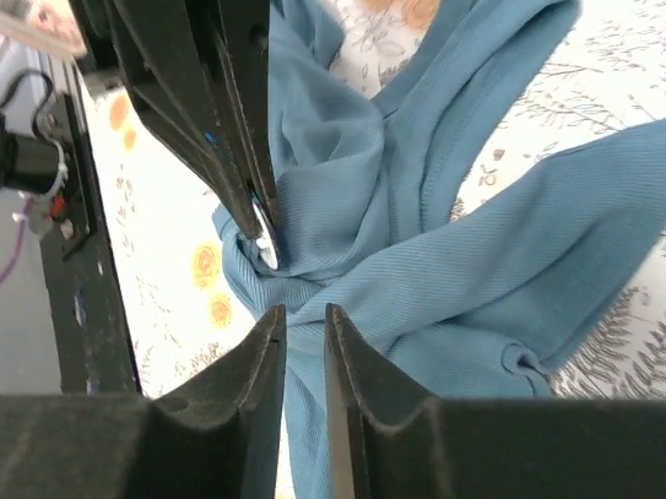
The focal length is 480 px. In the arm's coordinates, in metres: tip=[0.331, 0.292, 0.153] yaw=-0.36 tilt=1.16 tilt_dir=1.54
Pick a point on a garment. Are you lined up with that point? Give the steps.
Garment: pixel (478, 302)
Where the gripper would land, going straight down: (447, 325)
Error right in the image ≈ 0.016 m
Error up in the image ≈ 0.011 m
Image right, in the arm's axes = (cos(yaw), sin(yaw)) = (cos(-0.36), sin(-0.36)) = (0.936, -0.352)
Image up, in the arm's axes = (-sin(yaw), cos(yaw)) = (0.352, 0.936)
Move = error right × image right + error up × image up = 0.016 × (0.936, -0.352) + 0.011 × (0.352, 0.936) = (0.019, 0.005) m
Target = tip + move = (0.331, 0.292) + (0.019, 0.005) = (0.350, 0.297) m
Length of the move = √(0.019² + 0.005²) = 0.01965 m
Lined up (within 0.02 m)? 0.01965 < 0.02, so yes
